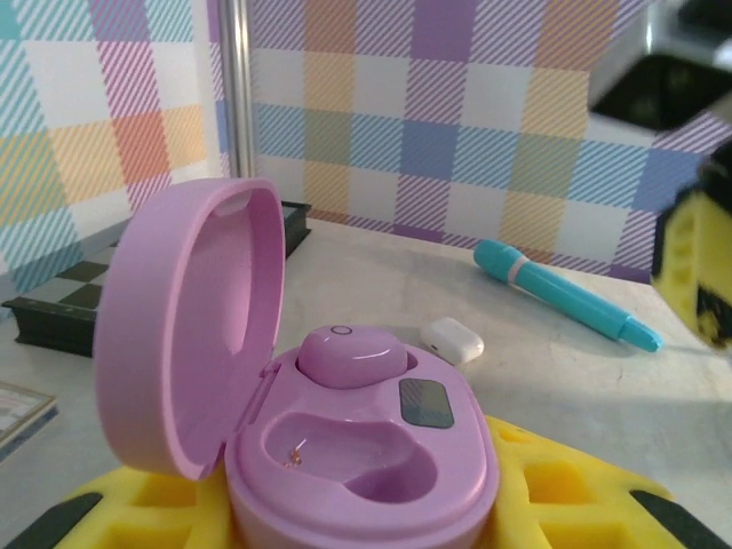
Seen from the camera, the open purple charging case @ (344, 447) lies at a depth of 0.07 m.
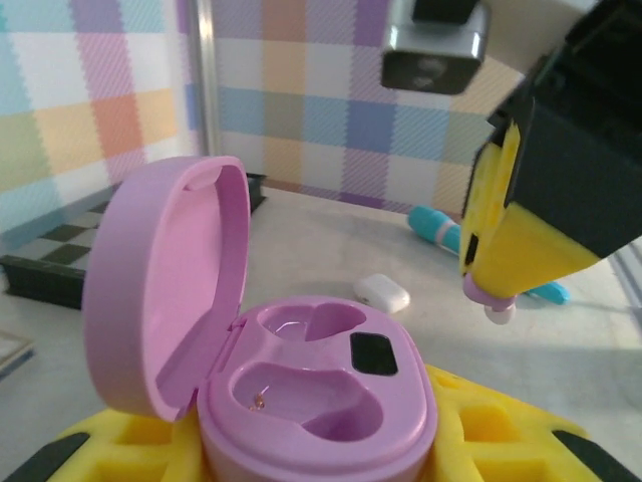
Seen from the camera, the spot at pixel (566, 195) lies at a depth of 0.13 m.
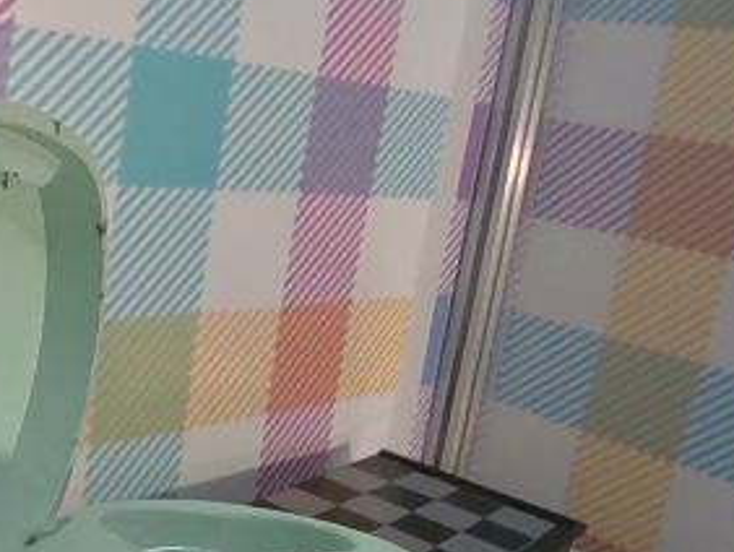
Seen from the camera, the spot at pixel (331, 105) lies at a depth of 0.79 m.
